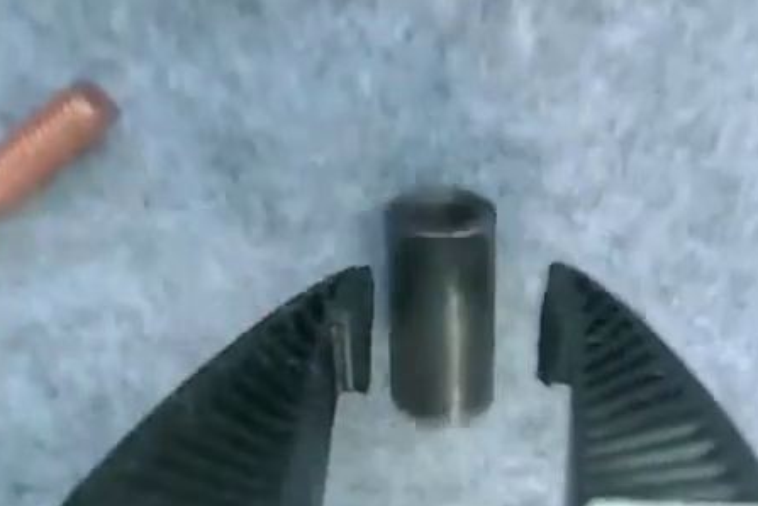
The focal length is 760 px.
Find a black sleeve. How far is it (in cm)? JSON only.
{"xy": [441, 241], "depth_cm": 10.8}
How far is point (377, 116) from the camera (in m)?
0.129
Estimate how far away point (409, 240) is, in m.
0.110
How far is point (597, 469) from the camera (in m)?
0.085
